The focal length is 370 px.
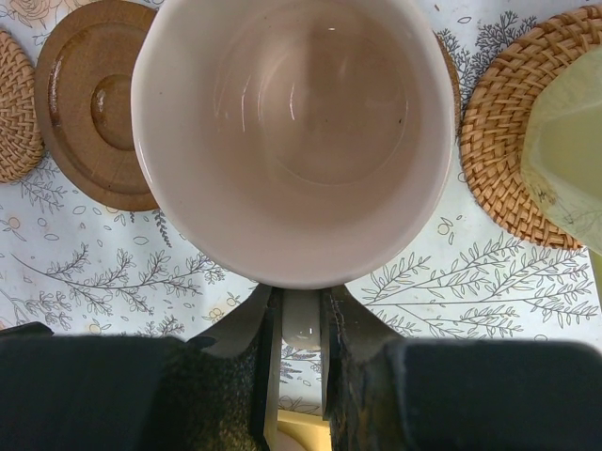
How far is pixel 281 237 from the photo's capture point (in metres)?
0.13

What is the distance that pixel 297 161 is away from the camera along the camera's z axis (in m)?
0.17

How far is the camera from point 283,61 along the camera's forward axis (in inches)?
6.15

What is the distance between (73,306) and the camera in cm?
25.4

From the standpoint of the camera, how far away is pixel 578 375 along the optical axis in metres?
0.03

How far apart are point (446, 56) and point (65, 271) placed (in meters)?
0.26

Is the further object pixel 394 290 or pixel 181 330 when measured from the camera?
pixel 181 330

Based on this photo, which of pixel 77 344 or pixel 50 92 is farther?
pixel 50 92

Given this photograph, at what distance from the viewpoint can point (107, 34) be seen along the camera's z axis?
189 mm

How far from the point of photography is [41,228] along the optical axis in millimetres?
241

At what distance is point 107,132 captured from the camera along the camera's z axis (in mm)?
206

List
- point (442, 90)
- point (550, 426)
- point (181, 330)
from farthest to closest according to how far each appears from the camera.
point (181, 330) → point (442, 90) → point (550, 426)

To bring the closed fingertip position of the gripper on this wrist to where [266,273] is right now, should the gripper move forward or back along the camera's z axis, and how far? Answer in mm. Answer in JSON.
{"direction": "back", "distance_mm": 38}

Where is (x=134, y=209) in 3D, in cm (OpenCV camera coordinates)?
(-9.7, -1.2, 21.1)

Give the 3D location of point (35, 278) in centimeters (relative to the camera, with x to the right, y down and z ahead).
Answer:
(-18.8, 3.4, 25.4)

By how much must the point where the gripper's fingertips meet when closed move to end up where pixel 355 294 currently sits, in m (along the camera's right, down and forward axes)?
(0.030, 0.019, 0.063)

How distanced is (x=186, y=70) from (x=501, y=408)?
0.375ft

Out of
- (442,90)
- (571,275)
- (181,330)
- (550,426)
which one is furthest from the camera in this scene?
(181,330)

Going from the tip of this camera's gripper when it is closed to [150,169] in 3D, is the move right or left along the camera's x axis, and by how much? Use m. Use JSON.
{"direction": "left", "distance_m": 0.043}

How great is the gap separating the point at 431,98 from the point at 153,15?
0.507 feet

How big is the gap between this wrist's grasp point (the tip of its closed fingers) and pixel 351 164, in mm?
54

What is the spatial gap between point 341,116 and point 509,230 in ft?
0.33

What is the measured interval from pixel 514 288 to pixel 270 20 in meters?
0.17

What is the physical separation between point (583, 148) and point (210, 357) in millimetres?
110

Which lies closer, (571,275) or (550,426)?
(550,426)

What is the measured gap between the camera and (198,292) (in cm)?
23.2

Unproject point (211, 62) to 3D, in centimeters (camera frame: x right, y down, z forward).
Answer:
(-3.0, -5.4, 11.9)
